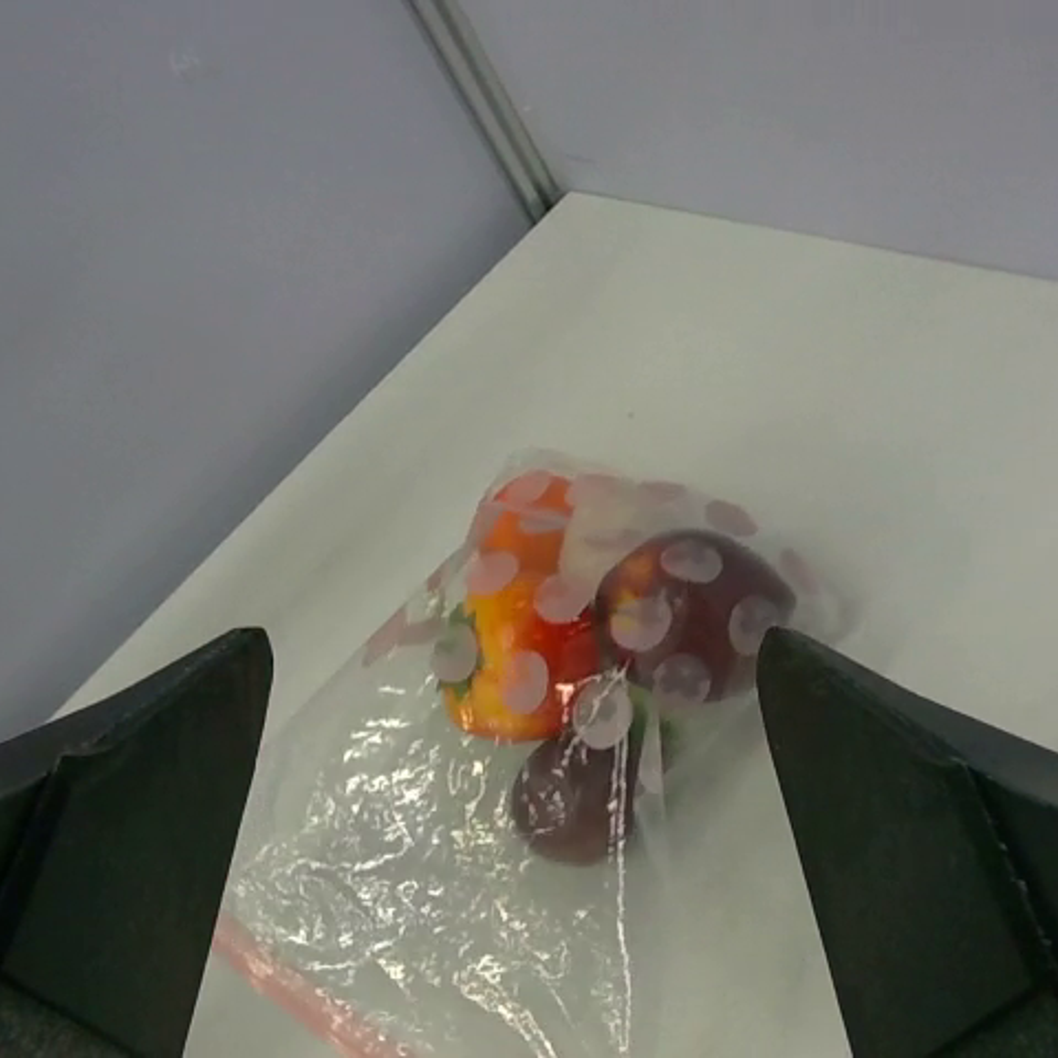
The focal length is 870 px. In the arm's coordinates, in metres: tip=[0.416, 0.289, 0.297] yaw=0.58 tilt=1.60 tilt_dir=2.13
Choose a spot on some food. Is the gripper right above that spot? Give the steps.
Food: pixel (534, 629)
Going straight down, the gripper lands at: (837, 1014)
Offset right in the image ~ -0.086 m
Offset up in the image ~ 0.158 m
Image right, in the arm's axes = (cos(yaw), sin(yaw)) = (cos(0.58), sin(0.58)) = (0.836, 0.548)
Image up, in the arm's axes = (-sin(yaw), cos(yaw)) = (-0.548, 0.836)
Move = offset right * image right + offset up * image up = -0.086 * (0.836, 0.548) + 0.158 * (-0.548, 0.836) = (-0.158, 0.085) m
Goal = tip + move = (0.416, 0.289) + (-0.158, 0.085) = (0.258, 0.374) m
Distance to move = sqrt((-0.158)**2 + 0.085**2) = 0.179 m
Lined up (within 0.02 m)? 0.179 >= 0.02, so no
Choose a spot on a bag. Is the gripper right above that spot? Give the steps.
Bag: pixel (393, 847)
Going straight down, the gripper lands at: (837, 1014)
Offset right in the image ~ -0.217 m
Offset up in the image ~ 0.109 m
Image right, in the arm's axes = (cos(yaw), sin(yaw)) = (cos(0.58), sin(0.58)) = (0.836, 0.548)
Image up, in the arm's axes = (-sin(yaw), cos(yaw)) = (-0.548, 0.836)
Move = offset right * image right + offset up * image up = -0.217 * (0.836, 0.548) + 0.109 * (-0.548, 0.836) = (-0.241, -0.028) m
Goal = tip + move = (0.416, 0.289) + (-0.241, -0.028) = (0.175, 0.261) m
Distance to move = sqrt((-0.241)**2 + (-0.028)**2) = 0.243 m
Lined up (within 0.02 m)? 0.243 >= 0.02, so no
